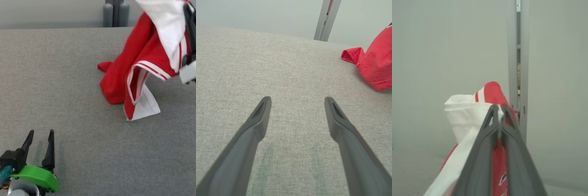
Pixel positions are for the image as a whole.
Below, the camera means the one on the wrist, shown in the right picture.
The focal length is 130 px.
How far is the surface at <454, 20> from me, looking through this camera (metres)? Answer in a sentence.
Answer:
The surface at <454, 20> is at a depth of 0.529 metres.
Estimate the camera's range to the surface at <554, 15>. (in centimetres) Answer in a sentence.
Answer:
The camera is separated from the surface at <554, 15> by 41.7 centimetres.
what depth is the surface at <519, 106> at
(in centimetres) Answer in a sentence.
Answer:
The estimated depth of the surface at <519, 106> from the camera is 53.2 centimetres.
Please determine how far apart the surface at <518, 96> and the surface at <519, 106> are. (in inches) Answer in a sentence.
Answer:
As the crow flies, the surface at <518, 96> to the surface at <519, 106> is 1.6 inches.
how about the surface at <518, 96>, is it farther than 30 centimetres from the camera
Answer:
Yes.
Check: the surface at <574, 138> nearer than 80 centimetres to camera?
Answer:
Yes.
